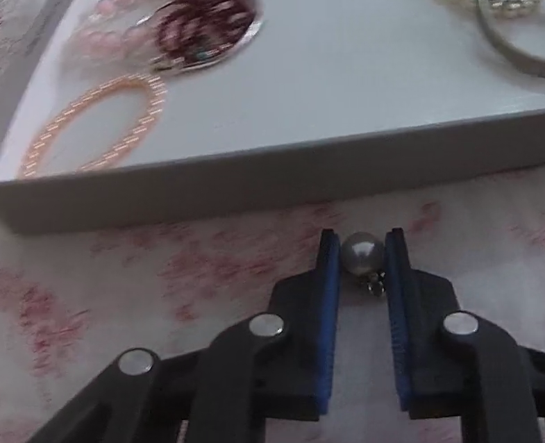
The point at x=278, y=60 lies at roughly 176 mm from the camera.
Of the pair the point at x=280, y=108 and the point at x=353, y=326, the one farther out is the point at x=280, y=108.
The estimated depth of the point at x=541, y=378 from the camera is 63 mm.
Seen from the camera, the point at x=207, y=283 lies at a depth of 135 mm.
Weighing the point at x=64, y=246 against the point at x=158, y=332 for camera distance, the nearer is the point at x=158, y=332.
